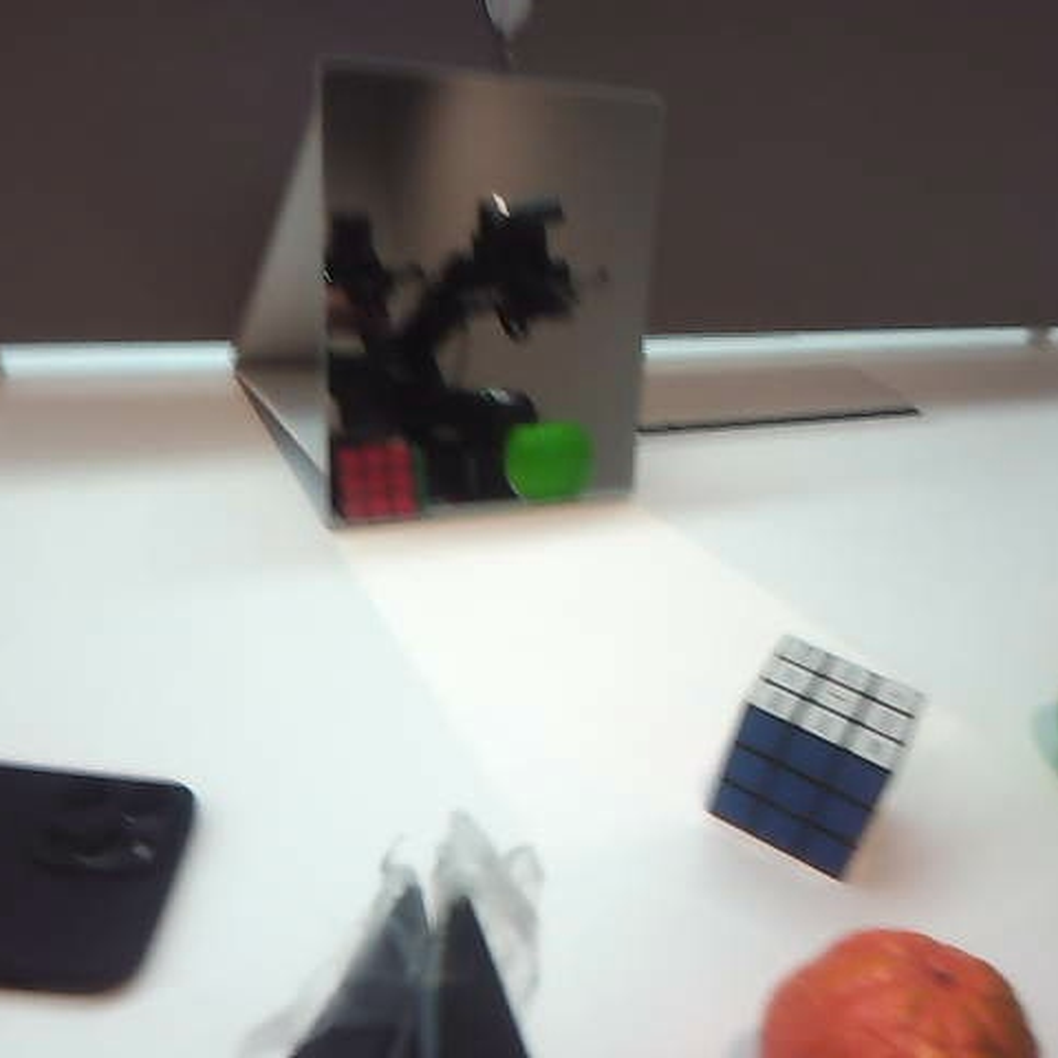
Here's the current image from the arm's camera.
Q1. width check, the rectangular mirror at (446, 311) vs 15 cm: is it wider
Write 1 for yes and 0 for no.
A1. 1

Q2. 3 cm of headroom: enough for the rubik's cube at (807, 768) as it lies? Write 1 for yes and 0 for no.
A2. 0

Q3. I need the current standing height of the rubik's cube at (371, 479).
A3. 4.2 cm

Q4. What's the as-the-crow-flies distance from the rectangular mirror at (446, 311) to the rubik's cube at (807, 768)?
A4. 29.9 cm

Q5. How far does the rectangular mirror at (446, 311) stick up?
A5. 21.4 cm

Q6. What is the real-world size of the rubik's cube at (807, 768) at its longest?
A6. 7.6 cm

